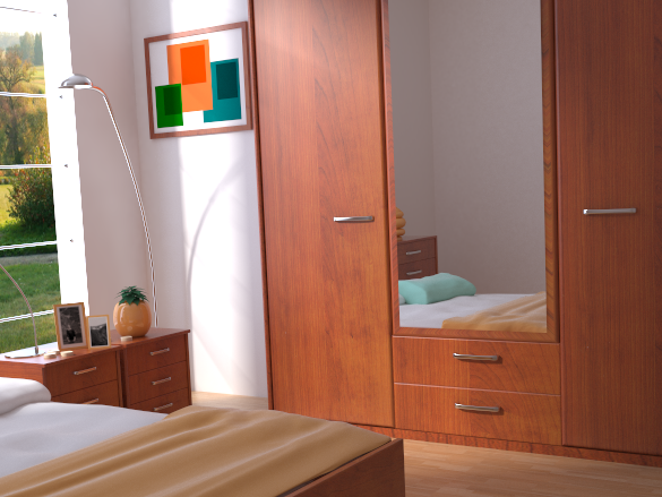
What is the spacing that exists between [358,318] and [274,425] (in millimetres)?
1241

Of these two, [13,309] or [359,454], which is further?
[13,309]

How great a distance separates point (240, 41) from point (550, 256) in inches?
77.9

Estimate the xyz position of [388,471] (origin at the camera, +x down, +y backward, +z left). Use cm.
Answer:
(64, -288, -17)

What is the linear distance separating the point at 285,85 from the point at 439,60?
698 millimetres

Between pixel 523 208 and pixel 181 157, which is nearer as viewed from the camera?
pixel 523 208

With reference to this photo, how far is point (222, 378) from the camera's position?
513 cm

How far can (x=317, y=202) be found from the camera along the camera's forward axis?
13.9 feet

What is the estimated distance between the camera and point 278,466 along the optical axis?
2.61 metres

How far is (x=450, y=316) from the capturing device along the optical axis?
3.96 meters

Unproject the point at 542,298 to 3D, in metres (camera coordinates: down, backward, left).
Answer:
(0.19, -3.77, -0.77)

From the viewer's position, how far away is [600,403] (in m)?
3.70

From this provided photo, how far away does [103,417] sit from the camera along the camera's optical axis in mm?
3337

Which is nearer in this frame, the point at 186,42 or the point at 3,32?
the point at 186,42

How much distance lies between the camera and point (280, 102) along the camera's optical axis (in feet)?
14.0

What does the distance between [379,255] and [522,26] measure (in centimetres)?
103

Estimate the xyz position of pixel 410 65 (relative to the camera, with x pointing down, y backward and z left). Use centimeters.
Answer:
(-71, -397, -30)

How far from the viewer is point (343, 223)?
164 inches

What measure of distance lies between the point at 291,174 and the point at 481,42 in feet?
3.17

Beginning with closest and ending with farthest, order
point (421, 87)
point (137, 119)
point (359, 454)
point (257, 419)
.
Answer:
point (359, 454) → point (257, 419) → point (421, 87) → point (137, 119)

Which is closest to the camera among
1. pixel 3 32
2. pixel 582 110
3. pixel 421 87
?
pixel 582 110

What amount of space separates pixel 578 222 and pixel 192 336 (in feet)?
7.46

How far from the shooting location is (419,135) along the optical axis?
3970mm
